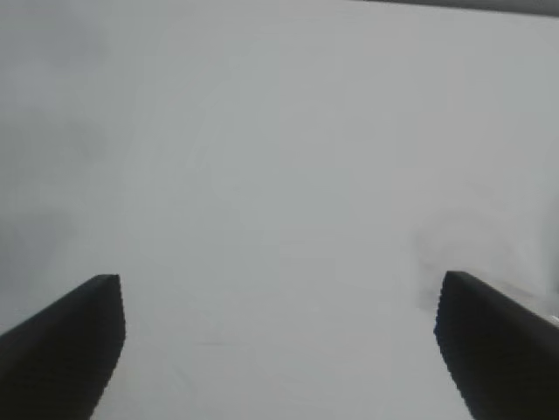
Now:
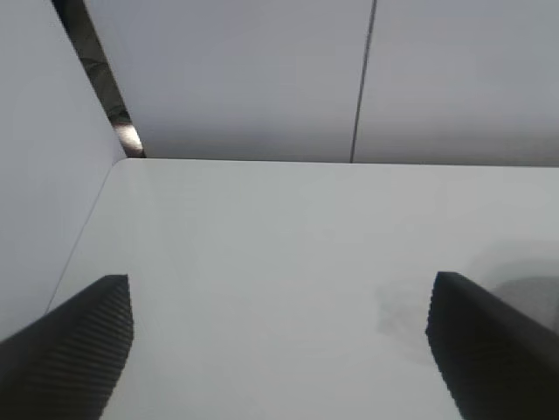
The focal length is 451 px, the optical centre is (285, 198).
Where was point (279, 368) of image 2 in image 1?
[272, 344]
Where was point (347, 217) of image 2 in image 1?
[390, 107]
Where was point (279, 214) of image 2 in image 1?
[285, 92]
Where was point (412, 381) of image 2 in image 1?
hidden
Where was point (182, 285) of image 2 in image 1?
[126, 202]
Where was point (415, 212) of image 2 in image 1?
[496, 107]
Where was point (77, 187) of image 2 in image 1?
out of view
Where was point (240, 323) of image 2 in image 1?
[217, 270]
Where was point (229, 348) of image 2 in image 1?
[198, 309]
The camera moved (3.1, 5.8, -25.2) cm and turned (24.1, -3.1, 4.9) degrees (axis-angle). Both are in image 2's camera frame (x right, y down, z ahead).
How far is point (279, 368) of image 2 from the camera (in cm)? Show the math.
Same point in image 1: (272, 344)
Lens distortion: small
Without the rotation = (272, 344) rotated by (-24.1, 3.1, -4.9) degrees = (322, 604)
Parallax in y = 604 − 368 = 236 px
Pixels from centre = 604 − 198 = 406 px
Depth = (focal length × move down − pixels from centre × move ahead) ÷ parallax = (451 × 5.8 − 406 × (-25.2)) ÷ 236 = (2615.8 − (-10231.2)) ÷ 236 = 12847 ÷ 236 = 54.4 cm
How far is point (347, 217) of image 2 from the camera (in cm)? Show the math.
Same point in image 1: (390, 107)
Lens distortion: small
Without the rotation = (390, 107) rotated by (-24.1, 3.1, -4.9) degrees = (416, 289)
Parallax in y = 289 − 217 = 72 px
Pixels from centre = 289 − 198 = 91 px
Depth = (focal length × move down − pixels from centre × move ahead) ÷ parallax = (451 × 5.8 − 91 × (-25.2)) ÷ 72 = (2615.8 − (-2293.2)) ÷ 72 = 4909 ÷ 72 = 68.2 cm
